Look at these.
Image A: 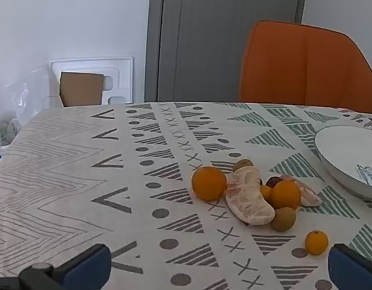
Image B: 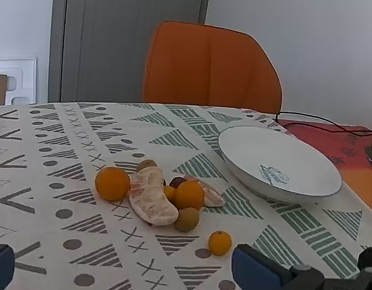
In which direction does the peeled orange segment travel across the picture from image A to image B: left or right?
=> left
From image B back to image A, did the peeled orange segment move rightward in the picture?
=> yes
